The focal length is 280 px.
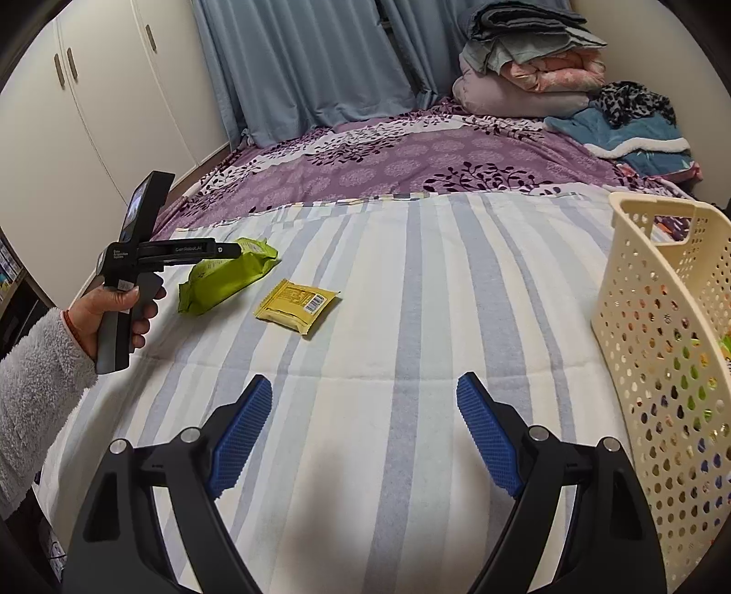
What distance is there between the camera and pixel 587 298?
0.189 meters

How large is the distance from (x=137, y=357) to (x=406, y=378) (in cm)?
34.6

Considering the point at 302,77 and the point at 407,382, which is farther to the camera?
the point at 302,77

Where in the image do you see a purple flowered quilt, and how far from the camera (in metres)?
(411, 160), 0.671 metres

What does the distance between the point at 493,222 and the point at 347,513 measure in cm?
33.2

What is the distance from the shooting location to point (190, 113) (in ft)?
2.919

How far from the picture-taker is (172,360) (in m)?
0.261

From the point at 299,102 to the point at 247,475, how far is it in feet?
4.705

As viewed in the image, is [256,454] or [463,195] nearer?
[256,454]

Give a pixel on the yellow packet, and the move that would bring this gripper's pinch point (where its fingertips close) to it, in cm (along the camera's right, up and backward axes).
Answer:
(297, 303), offset (-6.4, 3.4, -12.8)

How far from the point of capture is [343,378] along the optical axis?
7.94 inches

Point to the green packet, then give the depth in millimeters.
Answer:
[228,278], 313 millimeters

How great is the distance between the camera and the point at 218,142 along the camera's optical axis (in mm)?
1107

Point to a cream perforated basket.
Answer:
(658, 320)

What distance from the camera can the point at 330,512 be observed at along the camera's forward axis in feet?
0.436

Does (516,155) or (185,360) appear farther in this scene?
(516,155)

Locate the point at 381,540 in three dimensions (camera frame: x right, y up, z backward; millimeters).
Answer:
(9, -134, -115)

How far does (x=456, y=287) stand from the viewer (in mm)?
240

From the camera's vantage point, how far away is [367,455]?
15.6 centimetres

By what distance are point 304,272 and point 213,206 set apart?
715 millimetres

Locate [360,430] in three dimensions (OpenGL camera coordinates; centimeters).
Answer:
(-0.3, -8.4, -17.0)

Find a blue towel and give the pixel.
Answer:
(640, 132)
